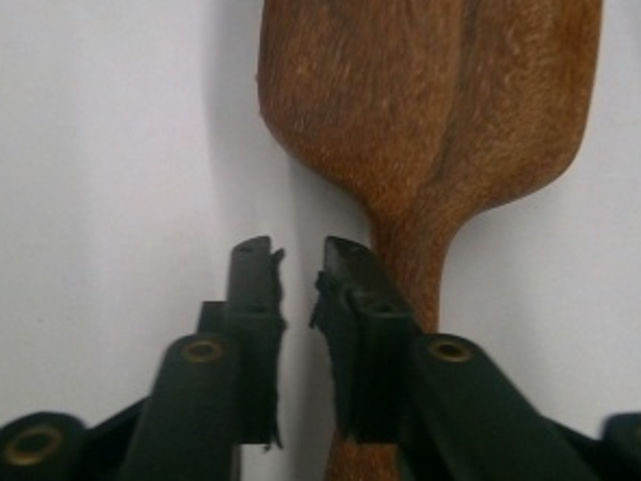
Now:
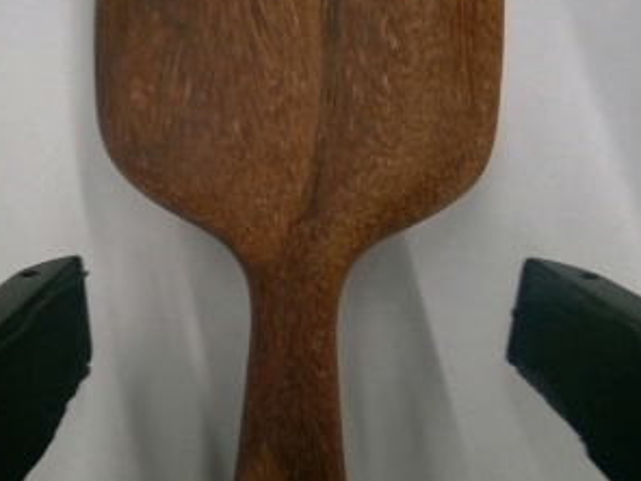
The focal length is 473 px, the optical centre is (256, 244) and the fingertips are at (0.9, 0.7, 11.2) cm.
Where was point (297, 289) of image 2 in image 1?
[418, 241]
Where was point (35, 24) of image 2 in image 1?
[177, 7]
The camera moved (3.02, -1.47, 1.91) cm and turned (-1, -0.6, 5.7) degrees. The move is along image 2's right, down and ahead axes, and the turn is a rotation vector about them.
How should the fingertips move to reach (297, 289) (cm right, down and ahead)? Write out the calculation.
Match in image 1: (418, 241)
Lens distortion: small
Corrected for the turn = (418, 241) rotated by (1, 0.6, -5.7) degrees = (422, 216)
Parallax in x = 422 − 297 = 125 px
Pixels from centre = 422 − 256 = 166 px
Depth = (focal length × move right − pixels from centre × move ahead) / parallax = (473 × 3.02 − 166 × 1.91) / 125 = (1428.46 − 317.06) / 125 = 1111.4 / 125 = 8.9 cm
Right of the camera = (x − centre x) × depth / focal length = (297 − 256) × 8.9 / 473 = 0.8 cm
Down from the camera = (y − centre y) × depth / focal length = (289 − 244) × 8.9 / 473 = 0.8 cm
Offset = (right, down, depth) − fingertips = (0.8, 0.8, 8.9) − (0.9, 0.7, 11.2) = (-0.1, 0.1, -2.3) cm
Would the fingertips close on that exact spot? yes
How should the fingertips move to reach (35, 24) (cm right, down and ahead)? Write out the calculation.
Match in image 1: (177, 7)
Lens distortion: small
Corrected for the turn = (177, 7) rotated by (1, 0.6, -5.7) degrees = (158, 6)
Parallax in x = 158 − 35 = 123 px
Pixels from centre = 158 − 256 = -98 px
Depth = (focal length × move right − pixels from centre × move ahead) / parallax = (473 × 3.02 − (-98) × 1.91) / 123 = (1428.46 − (-187.18)) / 123 = 1615.64 / 123 = 13.1 cm
Right of the camera = (x − centre x) × depth / focal length = (35 − 256) × 13.1 / 473 = -6.1 cm
Down from the camera = (y − centre y) × depth / focal length = (24 − 244) × 13.1 / 473 = -6.1 cm
Offset = (right, down, depth) − fingertips = (-6.1, -6.1, 13.1) − (0.9, 0.7, 11.2) = (-7.0, -6.8, 1.9) cm
Would the fingertips close on that exact spot? no
